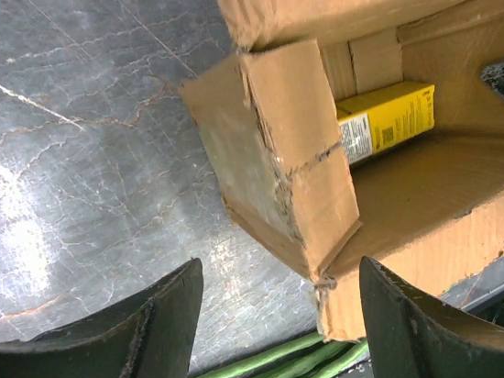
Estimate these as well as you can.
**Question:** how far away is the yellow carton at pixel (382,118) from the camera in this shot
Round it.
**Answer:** 28 centimetres

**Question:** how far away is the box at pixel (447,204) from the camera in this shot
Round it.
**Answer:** 22 centimetres

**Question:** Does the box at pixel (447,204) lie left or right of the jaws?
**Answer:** right

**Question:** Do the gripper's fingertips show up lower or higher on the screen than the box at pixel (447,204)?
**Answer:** lower

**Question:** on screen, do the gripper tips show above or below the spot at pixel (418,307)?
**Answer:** above

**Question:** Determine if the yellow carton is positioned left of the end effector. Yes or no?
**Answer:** no

